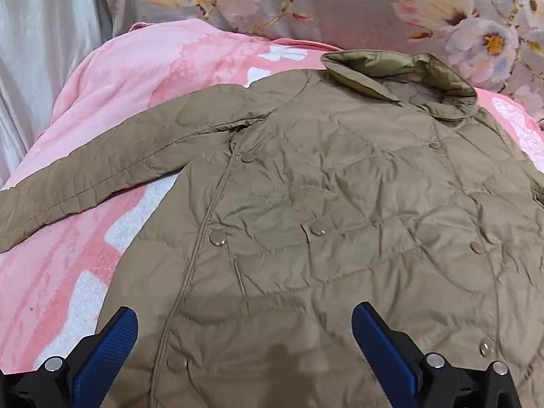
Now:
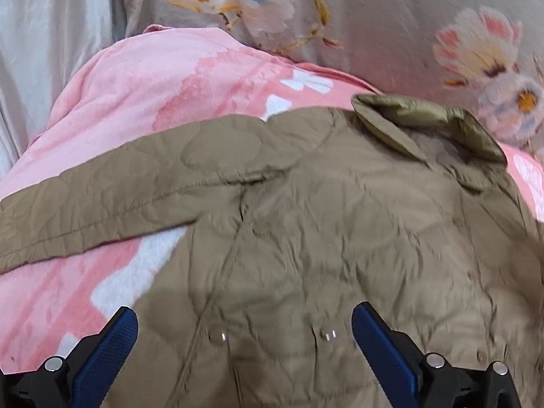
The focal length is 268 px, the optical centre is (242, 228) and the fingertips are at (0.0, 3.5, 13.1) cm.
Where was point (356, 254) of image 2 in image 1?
[334, 167]
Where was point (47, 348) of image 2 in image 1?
[64, 289]
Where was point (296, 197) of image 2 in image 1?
[276, 131]
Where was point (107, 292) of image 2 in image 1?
[120, 230]
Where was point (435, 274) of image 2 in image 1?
[410, 176]
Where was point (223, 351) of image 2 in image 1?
[223, 250]
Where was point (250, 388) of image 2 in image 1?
[250, 278]
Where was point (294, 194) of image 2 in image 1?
[274, 129]
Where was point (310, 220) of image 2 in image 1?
[289, 145]
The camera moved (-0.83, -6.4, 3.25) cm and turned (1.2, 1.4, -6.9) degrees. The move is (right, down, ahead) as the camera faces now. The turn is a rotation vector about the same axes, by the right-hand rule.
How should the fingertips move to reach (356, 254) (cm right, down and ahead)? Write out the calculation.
In image 1: (334, 167)
Lens distortion: too large to triangulate
Depth ~ 20.8 cm
Right of the camera ~ 9.5 cm
Down from the camera ~ 2.2 cm
Offset = (right, down, depth) - fingertips = (9.5, 2.2, 20.8) - (0.0, 3.5, 13.1) = (9.5, -1.3, 7.7) cm
Between the fingers? no
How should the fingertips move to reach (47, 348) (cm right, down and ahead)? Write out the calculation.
In image 1: (64, 289)
Lens distortion: too large to triangulate
Depth ~ 17.0 cm
Right of the camera ~ -17.1 cm
Down from the camera ~ 10.6 cm
Offset = (right, down, depth) - fingertips = (-17.1, 10.6, 17.0) - (0.0, 3.5, 13.1) = (-17.1, 7.1, 3.9) cm
Between the fingers? no
